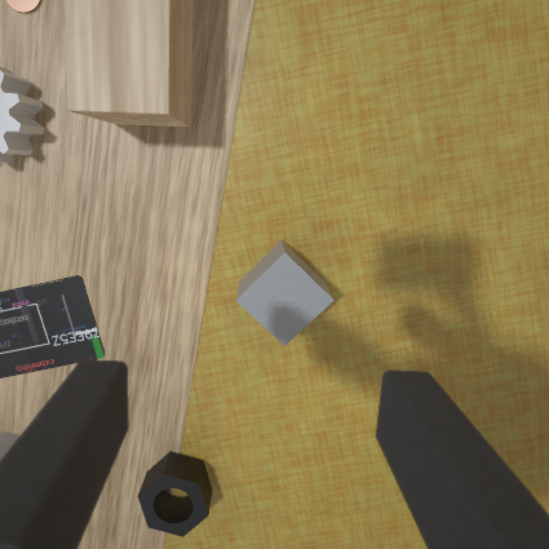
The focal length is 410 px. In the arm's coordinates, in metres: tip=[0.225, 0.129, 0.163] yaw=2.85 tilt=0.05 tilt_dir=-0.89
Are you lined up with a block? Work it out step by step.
Block: pixel (283, 293)
Spot straight below the gripper: (258, 250)
Gap right in the picture ≈ 0.013 m
Gap up in the picture ≈ -0.015 m
Picture right, in the arm's axes = (cos(yaw), sin(yaw)) = (cos(2.85), sin(2.85)) = (-0.958, 0.287)
Picture up, in the arm's axes = (-sin(yaw), cos(yaw)) = (-0.287, -0.958)
Move = gap right * picture right + gap up * picture up = 0.013 * (-0.958, 0.287) + (-0.015) * (-0.287, -0.958) = (-0.008, 0.018) m
New position = tip + move = (0.225, 0.129) + (-0.008, 0.018) = (0.217, 0.147) m
Length of the move = sqrt((-0.008)^2 + 0.018^2) = 0.01970 m
Lined up (within 0.02 m)? 0.01970 < 0.02, so yes
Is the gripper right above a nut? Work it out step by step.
Nut: pixel (169, 505)
Spot straight below the gripper: (258, 250)
Gap right in the picture ≈ -0.049 m
Gap up in the picture ≈ -0.166 m
Picture right, in the arm's axes = (cos(yaw), sin(yaw)) = (cos(2.85), sin(2.85)) = (-0.958, 0.287)
Picture up, in the arm's axes = (-sin(yaw), cos(yaw)) = (-0.287, -0.958)
Move = gap right * picture right + gap up * picture up = -0.049 * (-0.958, 0.287) + (-0.166) * (-0.287, -0.958) = (0.095, 0.145) m
New position = tip + move = (0.225, 0.129) + (0.095, 0.145) = (0.320, 0.274) m
Length of the move = sqrt(0.095^2 + 0.145^2) = 0.173 m
Lined up (within 0.02 m)? 0.173 >= 0.02, so no
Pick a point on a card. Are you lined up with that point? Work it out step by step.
Card: pixel (27, 328)
Spot straight below the gripper: (258, 250)
Gap right in the picture ≈ -0.139 m
Gap up in the picture ≈ -0.054 m
Picture right, in the arm's axes = (cos(yaw), sin(yaw)) = (cos(2.85), sin(2.85)) = (-0.958, 0.287)
Picture up, in the arm's axes = (-sin(yaw), cos(yaw)) = (-0.287, -0.958)
Move = gap right * picture right + gap up * picture up = -0.139 * (-0.958, 0.287) + (-0.054) * (-0.287, -0.958) = (0.149, 0.012) m
New position = tip + move = (0.225, 0.129) + (0.149, 0.012) = (0.374, 0.141) m
Length of the move = sqrt(0.149^2 + 0.012^2) = 0.149 m
Lined up (within 0.02 m)? 0.149 >= 0.02, so no
